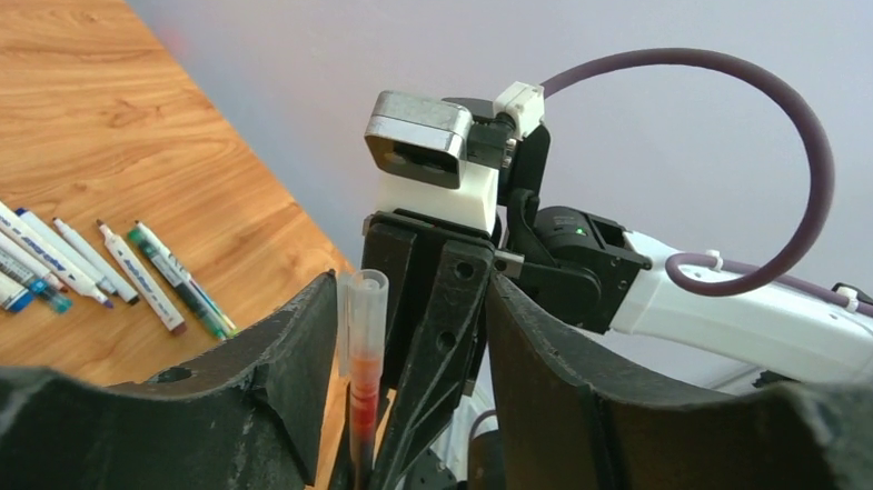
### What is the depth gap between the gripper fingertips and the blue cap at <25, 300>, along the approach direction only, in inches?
2.7 inches

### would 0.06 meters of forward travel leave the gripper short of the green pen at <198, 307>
yep

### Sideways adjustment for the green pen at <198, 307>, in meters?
left 0.185 meters

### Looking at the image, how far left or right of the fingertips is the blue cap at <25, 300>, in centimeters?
left 24.3 centimeters

